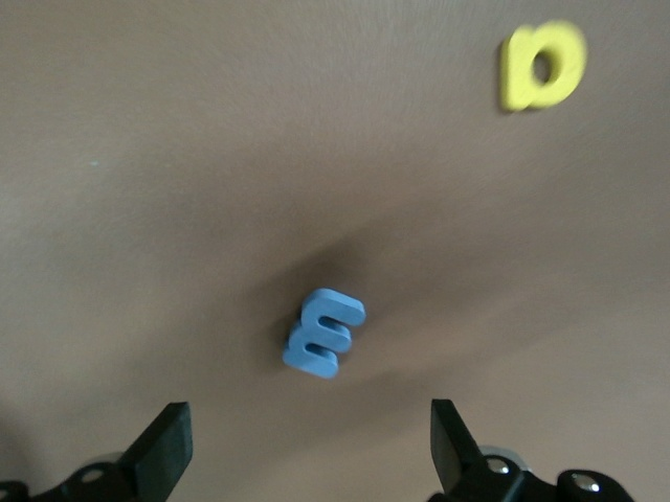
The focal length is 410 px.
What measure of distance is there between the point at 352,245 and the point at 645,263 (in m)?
0.122

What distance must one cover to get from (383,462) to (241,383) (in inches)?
3.23

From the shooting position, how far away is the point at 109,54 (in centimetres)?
13.4

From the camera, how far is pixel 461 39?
0.136 meters

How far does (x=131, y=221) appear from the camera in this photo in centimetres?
15.4

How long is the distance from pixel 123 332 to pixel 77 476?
0.076 m

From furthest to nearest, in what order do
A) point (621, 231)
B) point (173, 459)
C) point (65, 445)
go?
point (65, 445) → point (621, 231) → point (173, 459)

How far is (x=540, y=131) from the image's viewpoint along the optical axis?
147 mm

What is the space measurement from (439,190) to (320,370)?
8.9 centimetres

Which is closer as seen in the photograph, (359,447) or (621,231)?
(621,231)

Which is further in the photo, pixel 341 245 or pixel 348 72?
pixel 341 245

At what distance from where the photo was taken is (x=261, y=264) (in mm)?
161

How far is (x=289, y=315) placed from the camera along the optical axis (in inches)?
6.69

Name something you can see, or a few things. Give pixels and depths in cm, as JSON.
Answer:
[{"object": "yellow letter", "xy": [540, 68], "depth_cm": 14.0}]

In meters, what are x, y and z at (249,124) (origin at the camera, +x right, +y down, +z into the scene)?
(-0.031, -0.046, 0.143)

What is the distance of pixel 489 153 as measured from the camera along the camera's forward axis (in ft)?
0.490

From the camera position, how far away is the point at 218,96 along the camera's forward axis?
0.140 m

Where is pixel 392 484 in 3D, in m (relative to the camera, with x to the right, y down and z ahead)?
(0.027, 0.116, 0.204)
